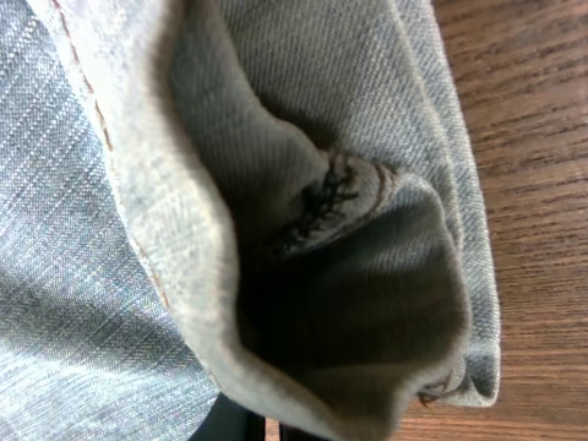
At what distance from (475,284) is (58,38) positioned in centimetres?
8.5

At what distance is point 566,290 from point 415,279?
2.8 centimetres

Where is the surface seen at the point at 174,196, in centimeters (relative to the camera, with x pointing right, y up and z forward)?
(-2.1, 0.4, 6.8)

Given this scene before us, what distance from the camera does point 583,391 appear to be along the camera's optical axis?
8.6 cm

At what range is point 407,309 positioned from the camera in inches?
2.97

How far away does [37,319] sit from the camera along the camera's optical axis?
104mm

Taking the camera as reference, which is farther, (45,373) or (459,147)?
(45,373)

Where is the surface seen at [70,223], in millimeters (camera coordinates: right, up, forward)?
(-51, -1, 88)

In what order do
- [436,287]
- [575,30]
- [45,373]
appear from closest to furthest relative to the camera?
1. [575,30]
2. [436,287]
3. [45,373]

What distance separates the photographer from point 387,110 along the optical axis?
0.203ft

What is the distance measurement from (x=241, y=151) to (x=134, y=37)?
2.4cm

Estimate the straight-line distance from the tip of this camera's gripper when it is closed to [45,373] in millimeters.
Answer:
74

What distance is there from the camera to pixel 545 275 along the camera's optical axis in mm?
73

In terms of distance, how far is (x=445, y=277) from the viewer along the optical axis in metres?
0.07

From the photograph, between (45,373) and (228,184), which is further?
(45,373)

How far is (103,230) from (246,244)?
0.114ft

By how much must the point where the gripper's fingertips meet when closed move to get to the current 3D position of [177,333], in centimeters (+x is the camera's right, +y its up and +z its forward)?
(-2.6, 0.6, 0.4)

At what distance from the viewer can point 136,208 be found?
73mm

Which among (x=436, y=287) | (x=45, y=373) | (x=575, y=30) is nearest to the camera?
(x=575, y=30)

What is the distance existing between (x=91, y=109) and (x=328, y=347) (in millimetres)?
65

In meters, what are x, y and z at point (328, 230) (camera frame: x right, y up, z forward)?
(0.006, -0.002, 0.074)

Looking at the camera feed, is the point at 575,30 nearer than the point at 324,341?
Yes

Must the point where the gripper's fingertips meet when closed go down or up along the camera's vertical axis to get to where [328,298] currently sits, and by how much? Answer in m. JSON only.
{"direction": "up", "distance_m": 0.018}

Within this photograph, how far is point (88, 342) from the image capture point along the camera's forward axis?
10.5 cm

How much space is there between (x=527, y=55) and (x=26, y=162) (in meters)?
0.09

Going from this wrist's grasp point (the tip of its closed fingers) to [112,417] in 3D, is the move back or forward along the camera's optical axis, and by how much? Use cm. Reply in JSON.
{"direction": "forward", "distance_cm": 2.6}

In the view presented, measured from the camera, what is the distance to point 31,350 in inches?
4.35
